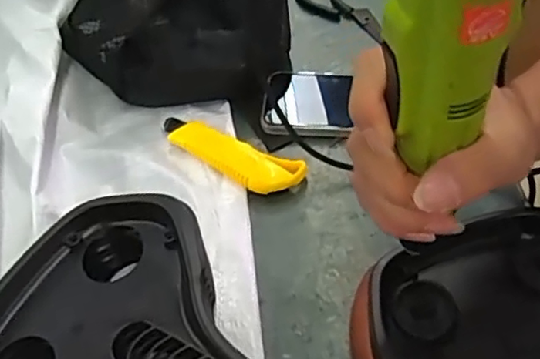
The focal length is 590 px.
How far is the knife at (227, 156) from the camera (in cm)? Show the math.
Edges: (164, 127), (304, 180)
Actual span across the line of sight ≈ 13.7 cm
Span in the image = √((304 − 164)² + (180 − 127)²) = 150 px
Distance = focal length × actual span / span in the image = 590 × 13.7 / 150 = 53.9 cm
